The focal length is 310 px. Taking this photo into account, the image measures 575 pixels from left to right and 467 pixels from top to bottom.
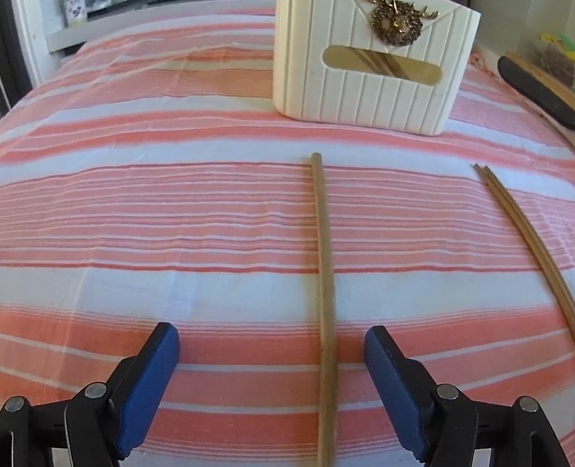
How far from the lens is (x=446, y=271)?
14.5 centimetres

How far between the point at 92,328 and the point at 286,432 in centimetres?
9.2

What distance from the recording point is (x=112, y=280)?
126 mm

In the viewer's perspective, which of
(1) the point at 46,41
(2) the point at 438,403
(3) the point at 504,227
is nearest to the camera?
(2) the point at 438,403

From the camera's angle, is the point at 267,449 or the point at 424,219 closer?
the point at 267,449

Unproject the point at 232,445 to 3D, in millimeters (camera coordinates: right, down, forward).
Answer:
(-19, 74, 87)

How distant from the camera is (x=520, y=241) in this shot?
6.56 inches

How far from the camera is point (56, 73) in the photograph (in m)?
0.370

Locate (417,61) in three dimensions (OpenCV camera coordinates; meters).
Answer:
(0.099, -0.129, 0.189)

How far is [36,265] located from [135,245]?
0.063 meters

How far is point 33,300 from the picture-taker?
0.112 meters

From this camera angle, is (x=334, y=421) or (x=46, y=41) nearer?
(x=334, y=421)

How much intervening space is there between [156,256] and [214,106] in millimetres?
155

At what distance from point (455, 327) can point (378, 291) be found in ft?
0.140

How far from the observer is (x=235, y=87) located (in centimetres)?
26.8

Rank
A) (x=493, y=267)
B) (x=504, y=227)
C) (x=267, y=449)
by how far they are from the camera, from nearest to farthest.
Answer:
(x=267, y=449) < (x=493, y=267) < (x=504, y=227)

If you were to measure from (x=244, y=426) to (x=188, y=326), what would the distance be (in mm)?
47

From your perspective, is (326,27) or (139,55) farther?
(139,55)

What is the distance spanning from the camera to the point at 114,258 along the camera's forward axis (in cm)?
13.4

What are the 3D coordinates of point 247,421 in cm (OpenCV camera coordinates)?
(-1.3, 6.7, 9.4)

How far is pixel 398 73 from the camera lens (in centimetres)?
19.8

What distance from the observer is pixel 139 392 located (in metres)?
0.070

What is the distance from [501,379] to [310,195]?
0.467ft
